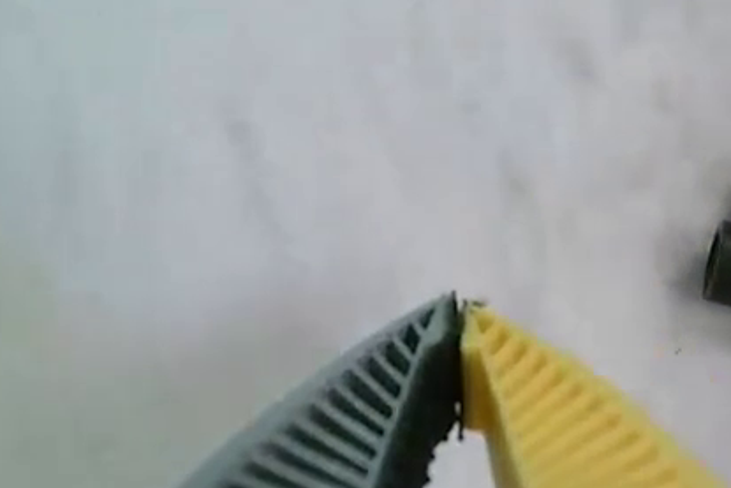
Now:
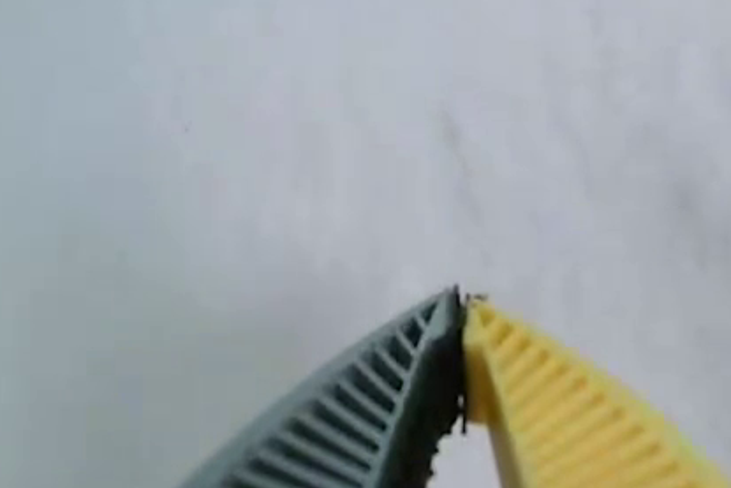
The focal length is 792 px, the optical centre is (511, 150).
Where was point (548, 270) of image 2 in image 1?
[375, 295]
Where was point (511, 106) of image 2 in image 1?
[321, 107]
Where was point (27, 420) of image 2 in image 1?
out of view
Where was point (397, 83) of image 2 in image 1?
[183, 91]
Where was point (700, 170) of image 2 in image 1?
[538, 160]
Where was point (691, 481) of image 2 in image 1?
on the gripper
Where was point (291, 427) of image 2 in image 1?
on the gripper
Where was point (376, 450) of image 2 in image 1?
on the gripper
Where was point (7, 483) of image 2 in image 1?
out of view
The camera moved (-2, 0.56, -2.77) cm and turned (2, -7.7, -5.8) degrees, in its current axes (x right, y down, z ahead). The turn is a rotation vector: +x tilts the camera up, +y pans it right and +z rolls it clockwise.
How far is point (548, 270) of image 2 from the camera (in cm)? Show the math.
Same point in image 1: (375, 295)
Lens distortion: small
Without the rotation = (375, 295) rotated by (-2, 7.7, 5.8) degrees = (467, 312)
Disparity in x = 467 − 548 = -81 px
Pixels from centre = 467 − 511 = -44 px
Depth = (focal length × move right − pixels from centre × move ahead) / disparity = (792 × (-2) − (-44) × (-2.77)) / (-81) = (-1584 − 121.88) / (-81) = -1705.88 / (-81) = 21.1 cm
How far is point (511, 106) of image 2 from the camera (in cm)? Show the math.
Same point in image 1: (321, 107)
Lens distortion: small
Without the rotation = (321, 107) rotated by (-2, 7.7, 5.8) degrees = (435, 122)
Disparity in x = 435 − 511 = -76 px
Pixels from centre = 435 − 511 = -76 px
Depth = (focal length × move right − pixels from centre × move ahead) / disparity = (792 × (-2) − (-76) × (-2.77)) / (-76) = (-1584 − 210.52) / (-76) = -1794.52 / (-76) = 23.6 cm
